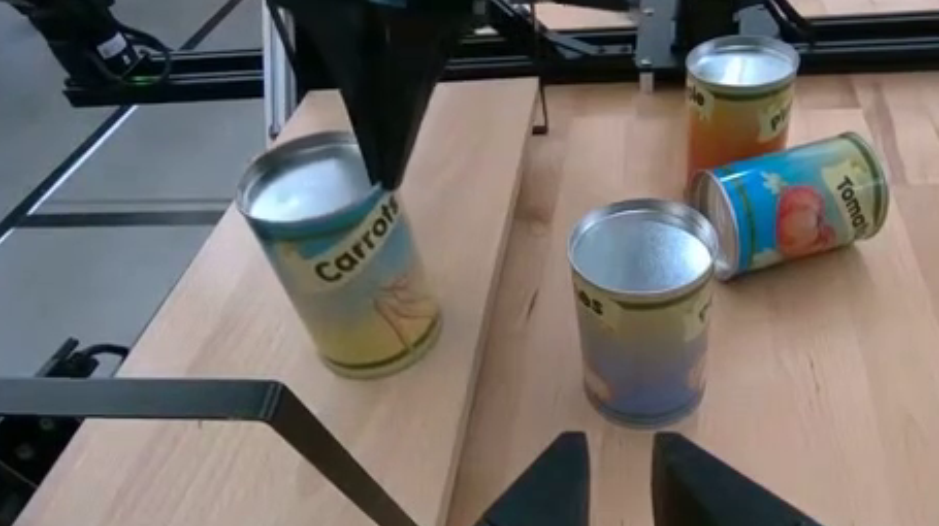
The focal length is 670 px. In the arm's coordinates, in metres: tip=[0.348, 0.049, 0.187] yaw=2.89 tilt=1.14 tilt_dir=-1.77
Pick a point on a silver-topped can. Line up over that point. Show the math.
Silver-topped can: at (638, 306)
Where the gripper would land: below the picture
Gap right in the picture ≈ 0.011 m
Gap up in the picture ≈ 0.156 m
Picture right, in the arm's axes = (cos(yaw), sin(yaw)) = (cos(2.89), sin(2.89)) = (-0.969, 0.249)
Picture up, in the arm's axes = (-sin(yaw), cos(yaw)) = (-0.249, -0.969)
Move = gap right × picture right + gap up × picture up = 0.011 × (-0.969, 0.249) + 0.156 × (-0.249, -0.969) = (-0.050, -0.148) m
Goal = tip + move = (0.348, 0.049) + (-0.050, -0.148) = (0.298, -0.099) m
Distance to move = √((-0.050)² + (-0.148)²) = 0.156 m
Already lined up (within 0.02 m)? 0.156 ≥ 0.02, so no
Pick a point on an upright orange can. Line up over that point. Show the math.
Upright orange can: at (741, 91)
Where the gripper would land: below the picture
Gap right in the picture ≈ 0.085 m
Gap up in the picture ≈ 0.319 m
Picture right, in the arm's axes = (cos(yaw), sin(yaw)) = (cos(2.89), sin(2.89)) = (-0.969, 0.249)
Picture up, in the arm's axes = (-sin(yaw), cos(yaw)) = (-0.249, -0.969)
Move = gap right × picture right + gap up × picture up = 0.085 × (-0.969, 0.249) + 0.319 × (-0.249, -0.969) = (-0.162, -0.288) m
Goal = tip + move = (0.348, 0.049) + (-0.162, -0.288) = (0.186, -0.239) m
Distance to move = √((-0.162)² + (-0.288)²) = 0.330 m
Already lined up (within 0.02 m)? 0.330 ≥ 0.02, so no
